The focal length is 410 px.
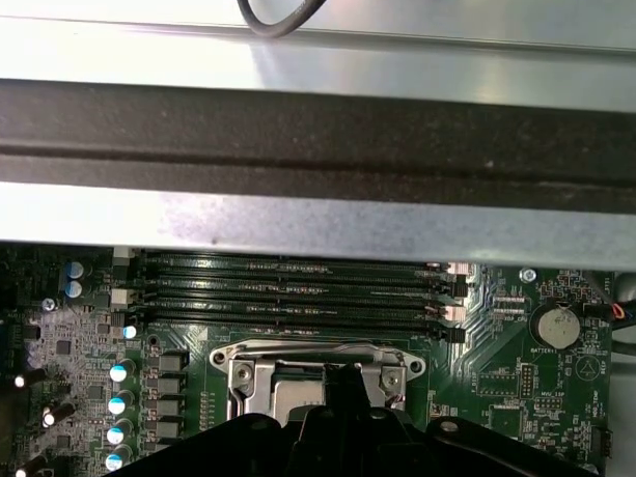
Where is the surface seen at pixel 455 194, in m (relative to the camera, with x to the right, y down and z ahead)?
(0.016, -0.005, 0.048)

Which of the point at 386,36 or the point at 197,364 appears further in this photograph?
the point at 386,36

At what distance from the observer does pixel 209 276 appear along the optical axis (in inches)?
7.77

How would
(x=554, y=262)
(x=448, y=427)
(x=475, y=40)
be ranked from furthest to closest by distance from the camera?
(x=475, y=40), (x=448, y=427), (x=554, y=262)

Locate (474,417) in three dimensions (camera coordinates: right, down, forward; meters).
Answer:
(0.077, 0.088, 0.198)

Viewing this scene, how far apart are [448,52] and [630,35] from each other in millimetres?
100

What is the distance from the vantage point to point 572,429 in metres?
0.198

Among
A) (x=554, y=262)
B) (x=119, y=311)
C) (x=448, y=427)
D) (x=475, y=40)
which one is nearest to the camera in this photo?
(x=554, y=262)

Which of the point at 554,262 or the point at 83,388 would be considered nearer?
the point at 554,262

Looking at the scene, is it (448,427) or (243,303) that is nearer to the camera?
(448,427)

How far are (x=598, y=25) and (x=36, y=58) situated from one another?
12.21 inches

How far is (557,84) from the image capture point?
228mm

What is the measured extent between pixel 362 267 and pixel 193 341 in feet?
0.293

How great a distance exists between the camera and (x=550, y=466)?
8.6 centimetres

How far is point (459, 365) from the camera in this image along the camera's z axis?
0.198 meters

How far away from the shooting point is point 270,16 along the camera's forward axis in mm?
226

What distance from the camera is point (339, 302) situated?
197 millimetres

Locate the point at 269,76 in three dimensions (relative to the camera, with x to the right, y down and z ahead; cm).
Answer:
(-2.7, -9.0, 22.9)

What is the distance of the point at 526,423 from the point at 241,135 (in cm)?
21.4

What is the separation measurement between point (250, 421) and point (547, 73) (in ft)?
0.774

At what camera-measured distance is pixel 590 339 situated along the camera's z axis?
0.199m

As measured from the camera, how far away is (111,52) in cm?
22.6

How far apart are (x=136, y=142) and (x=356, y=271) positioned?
15.8 cm
